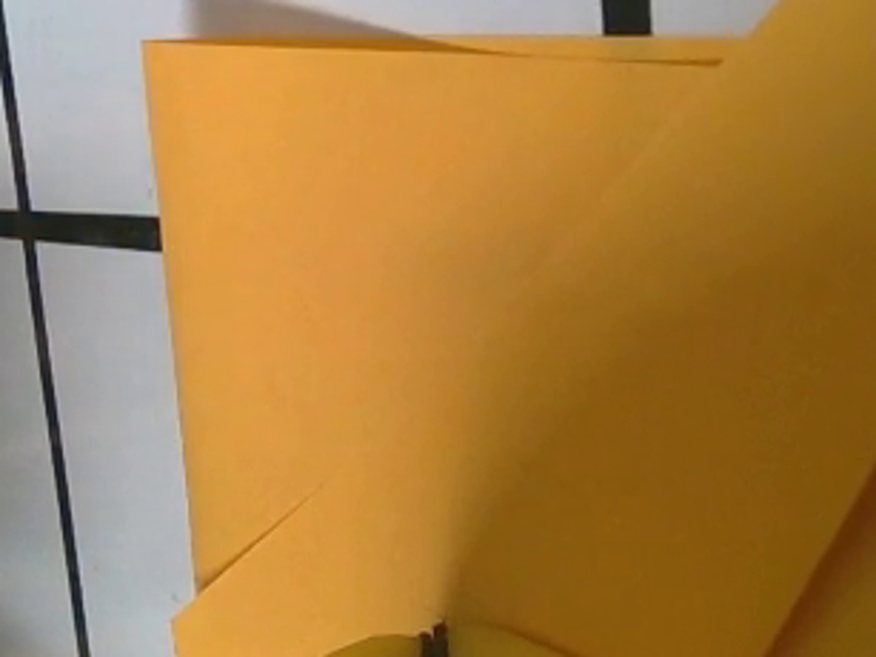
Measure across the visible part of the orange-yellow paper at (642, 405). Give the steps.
Physical span ≈ 2.9 cm
Opposite edges: (515, 266), (804, 582)
Apparent span = √((804 − 515)² + (582 − 266)²) = 428 px
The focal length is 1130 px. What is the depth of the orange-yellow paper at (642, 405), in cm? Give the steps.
Distance from the camera = focal length × physical span / apparent span = 1130 × 2.9 / 428 = 7.7 cm
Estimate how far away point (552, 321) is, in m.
0.081
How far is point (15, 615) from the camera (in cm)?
17.8
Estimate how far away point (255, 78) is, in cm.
10.1
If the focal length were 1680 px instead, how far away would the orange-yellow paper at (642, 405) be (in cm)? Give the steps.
Distance from the camera = focal length × physical span / apparent span = 1680 × 2.9 / 428 = 11.4 cm
